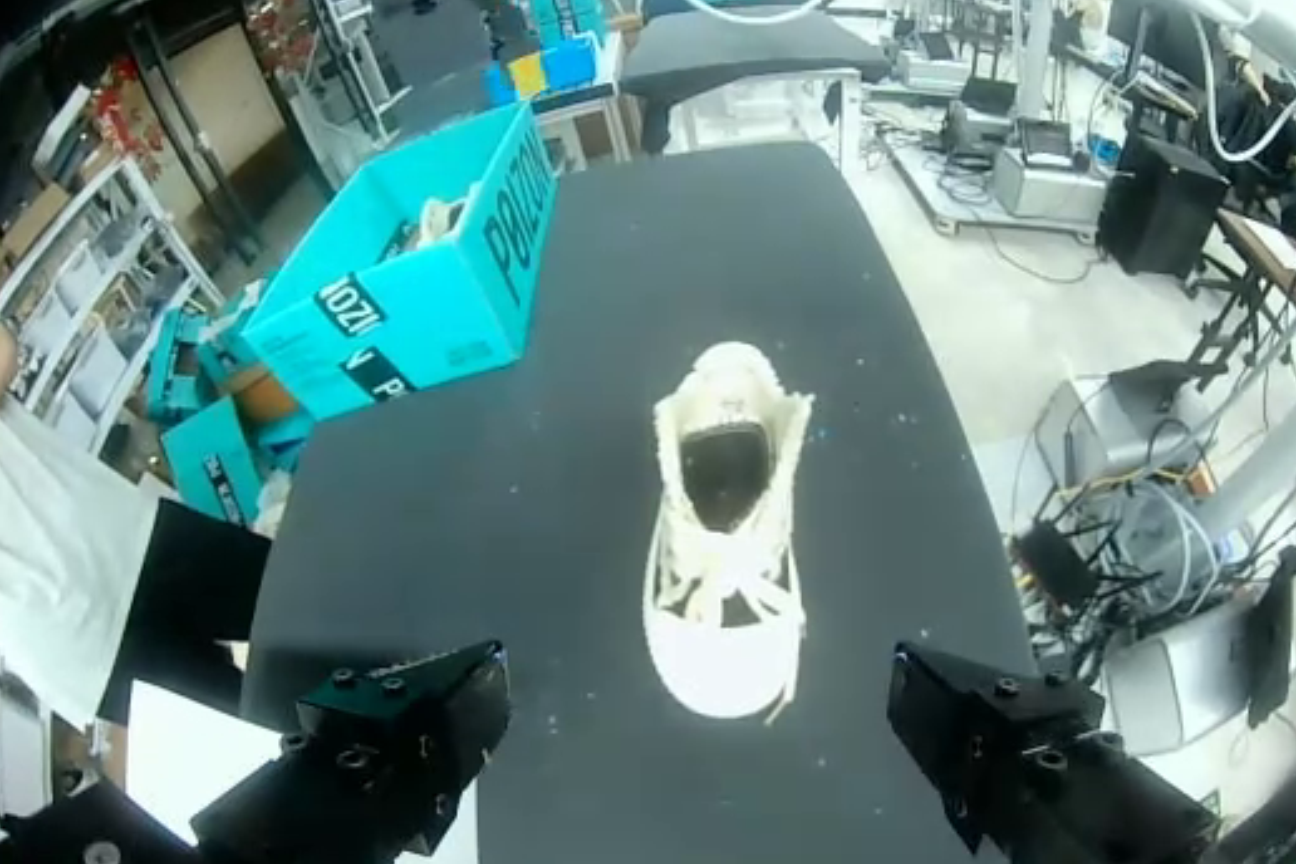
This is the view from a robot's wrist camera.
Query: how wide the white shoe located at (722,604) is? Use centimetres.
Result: Just about 7cm.
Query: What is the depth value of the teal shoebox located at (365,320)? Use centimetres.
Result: The depth is 41cm.
